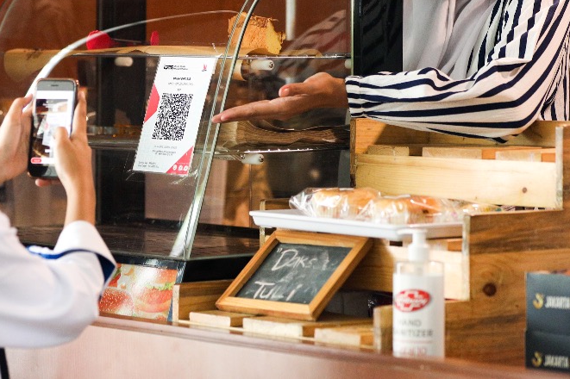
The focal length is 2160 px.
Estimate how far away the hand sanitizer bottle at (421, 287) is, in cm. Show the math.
Endpoints: (419, 231), (418, 358)
Physical size ≈ 13.9 cm
Size in the image = √((419 - 418)² + (358 - 231)²) = 127 px
Distance from the camera = focal length · physical size / size in the image = 2160 · 13.9 / 127 = 236.4 cm
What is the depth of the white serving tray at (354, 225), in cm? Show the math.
Endpoints: (251, 217), (462, 235)
Physical size ≈ 24.8 cm
Size in the image = √((462 - 251)² + (235 - 217)²) = 212 px
Distance from the camera = focal length · physical size / size in the image = 2160 · 24.8 / 212 = 252.7 cm
